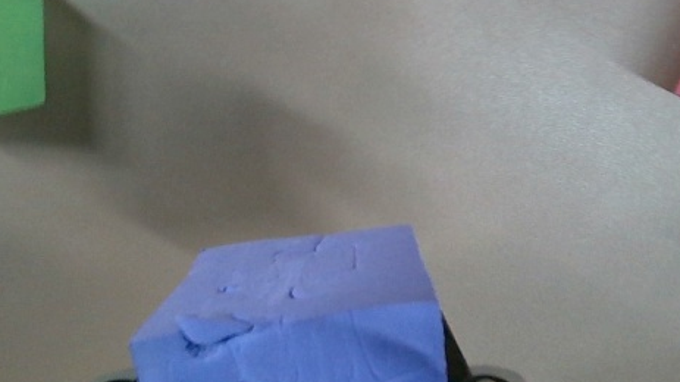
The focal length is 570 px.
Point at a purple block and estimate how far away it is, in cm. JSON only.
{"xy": [293, 357], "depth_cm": 11.2}
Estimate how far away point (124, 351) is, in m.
0.297
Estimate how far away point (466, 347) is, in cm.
28.6
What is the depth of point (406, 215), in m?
0.278
